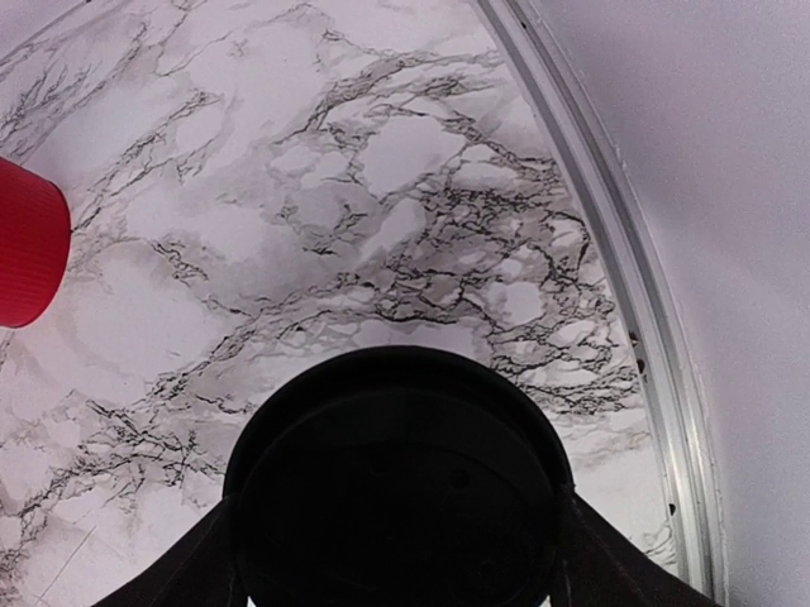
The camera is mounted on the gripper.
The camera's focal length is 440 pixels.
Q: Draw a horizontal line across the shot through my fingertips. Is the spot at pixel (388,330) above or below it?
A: above
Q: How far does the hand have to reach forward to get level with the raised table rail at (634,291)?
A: 0.152 metres
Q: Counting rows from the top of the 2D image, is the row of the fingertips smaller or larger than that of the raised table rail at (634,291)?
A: larger
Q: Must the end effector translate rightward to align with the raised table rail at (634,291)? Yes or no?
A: yes
